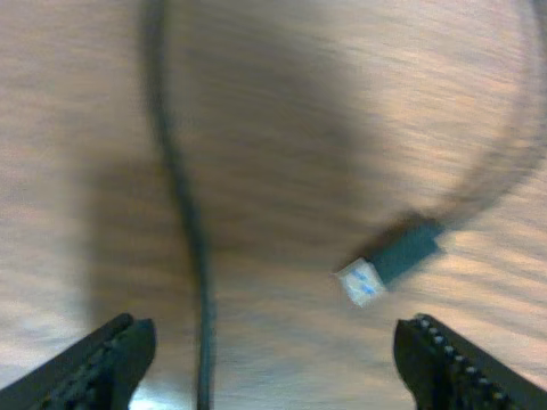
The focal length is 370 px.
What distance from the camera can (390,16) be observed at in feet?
0.52

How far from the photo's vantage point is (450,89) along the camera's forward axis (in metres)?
0.16

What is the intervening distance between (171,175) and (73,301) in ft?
0.17

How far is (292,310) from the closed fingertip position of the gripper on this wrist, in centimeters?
4.4

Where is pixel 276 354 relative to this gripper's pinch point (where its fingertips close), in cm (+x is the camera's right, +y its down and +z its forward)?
(0.1, 2.1, 4.0)

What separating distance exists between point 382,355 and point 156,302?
0.09 metres

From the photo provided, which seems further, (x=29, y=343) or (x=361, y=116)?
(x=361, y=116)

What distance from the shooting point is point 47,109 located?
0.417 feet

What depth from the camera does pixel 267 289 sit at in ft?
0.45

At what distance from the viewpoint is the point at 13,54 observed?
4.98 inches

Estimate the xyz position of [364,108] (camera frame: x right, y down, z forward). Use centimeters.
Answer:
(3.7, -3.9, 15.1)

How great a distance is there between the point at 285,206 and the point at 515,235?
104 mm

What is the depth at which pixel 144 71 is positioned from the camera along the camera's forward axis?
0.442 ft

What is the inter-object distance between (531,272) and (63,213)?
0.622 ft

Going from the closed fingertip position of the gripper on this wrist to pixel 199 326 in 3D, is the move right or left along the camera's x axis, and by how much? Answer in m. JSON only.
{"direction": "left", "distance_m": 0.026}

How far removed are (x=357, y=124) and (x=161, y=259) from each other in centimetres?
9.2

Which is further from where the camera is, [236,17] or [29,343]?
[236,17]

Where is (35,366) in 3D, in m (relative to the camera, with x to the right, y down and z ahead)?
(-0.077, 0.053, 0.120)

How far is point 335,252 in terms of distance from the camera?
0.14 meters

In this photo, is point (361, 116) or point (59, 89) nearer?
point (59, 89)

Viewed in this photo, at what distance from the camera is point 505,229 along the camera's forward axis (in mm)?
159

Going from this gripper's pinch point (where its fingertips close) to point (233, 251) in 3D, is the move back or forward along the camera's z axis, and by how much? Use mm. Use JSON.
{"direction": "forward", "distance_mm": 40}

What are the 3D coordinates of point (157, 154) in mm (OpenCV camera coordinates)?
(-42, -18, 133)

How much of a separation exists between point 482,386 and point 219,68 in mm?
127

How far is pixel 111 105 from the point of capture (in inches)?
5.18
